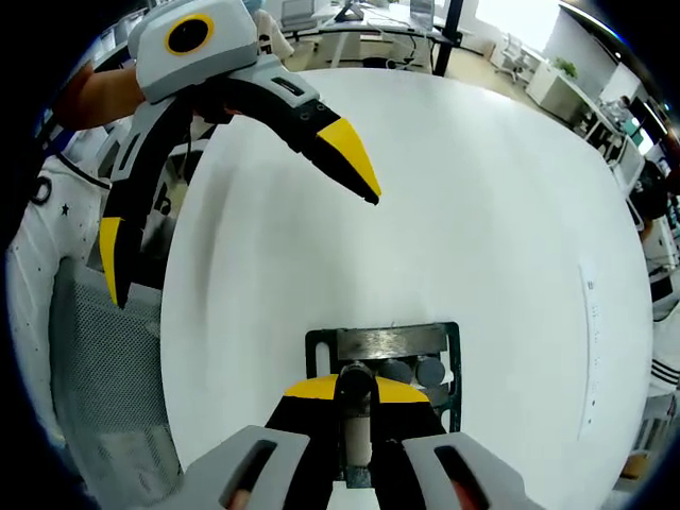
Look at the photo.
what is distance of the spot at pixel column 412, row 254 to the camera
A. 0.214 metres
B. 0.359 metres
A
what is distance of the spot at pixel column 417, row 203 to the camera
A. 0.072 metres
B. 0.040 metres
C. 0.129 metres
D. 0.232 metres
D
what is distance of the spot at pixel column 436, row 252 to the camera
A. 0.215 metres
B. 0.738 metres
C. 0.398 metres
A
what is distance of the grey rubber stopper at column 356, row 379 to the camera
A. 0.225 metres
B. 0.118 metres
B
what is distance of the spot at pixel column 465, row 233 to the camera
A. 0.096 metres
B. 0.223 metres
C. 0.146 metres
B
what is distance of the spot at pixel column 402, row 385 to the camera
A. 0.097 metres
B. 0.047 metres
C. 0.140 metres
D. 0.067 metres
A
